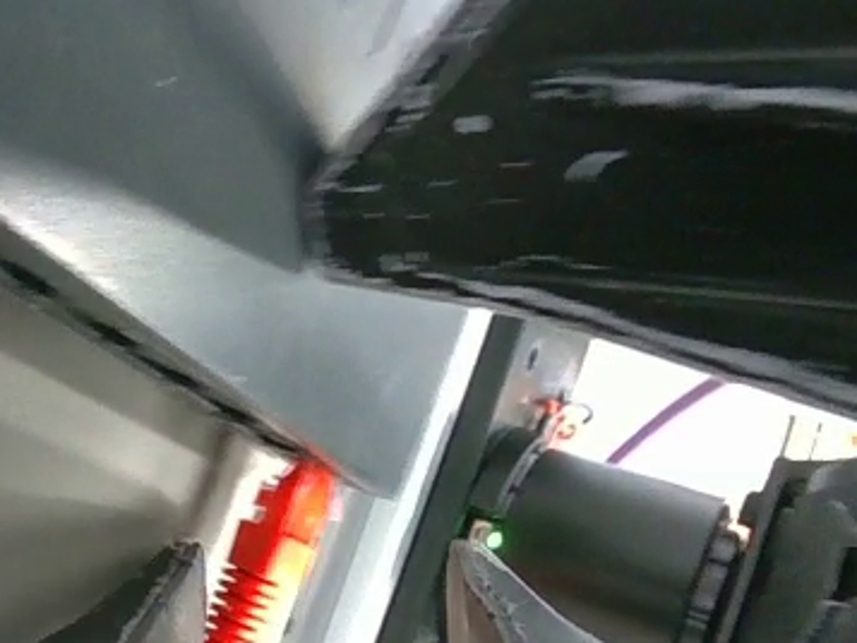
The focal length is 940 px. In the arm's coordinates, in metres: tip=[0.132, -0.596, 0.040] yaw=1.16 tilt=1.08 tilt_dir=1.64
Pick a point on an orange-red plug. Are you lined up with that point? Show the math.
Orange-red plug: at (265, 557)
Spot straight below the gripper: (293, 553)
Offset right in the picture ≈ -0.005 m
Offset up in the picture ≈ 0.002 m
Picture right, in the arm's axes = (cos(yaw), sin(yaw)) = (cos(1.16), sin(1.16)) = (0.399, 0.917)
Picture up, in the arm's axes = (-sin(yaw), cos(yaw)) = (-0.917, 0.399)
Move = offset right * picture right + offset up * picture up = -0.005 * (0.399, 0.917) + 0.002 * (-0.917, 0.399) = (-0.004, -0.004) m
New position = tip + move = (0.132, -0.596) + (-0.004, -0.004) = (0.128, -0.600) m
Length of the move = sqrt((-0.004)^2 + (-0.004)^2) = 0.006 m
Lined up (within 0.02 m)? 0.006 < 0.02, so yes
